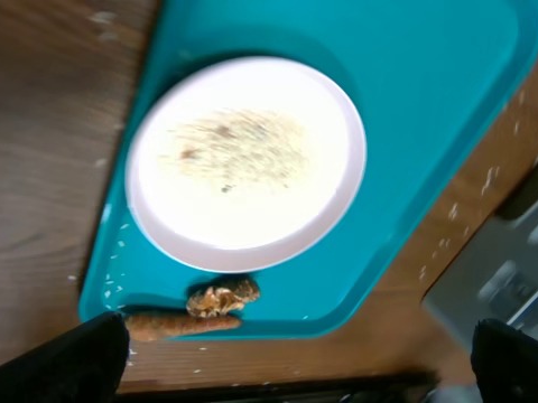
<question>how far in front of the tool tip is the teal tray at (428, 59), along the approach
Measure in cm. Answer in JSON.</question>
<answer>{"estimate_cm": 25.6}</answer>
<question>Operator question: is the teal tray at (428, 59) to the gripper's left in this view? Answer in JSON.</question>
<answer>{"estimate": false}</answer>
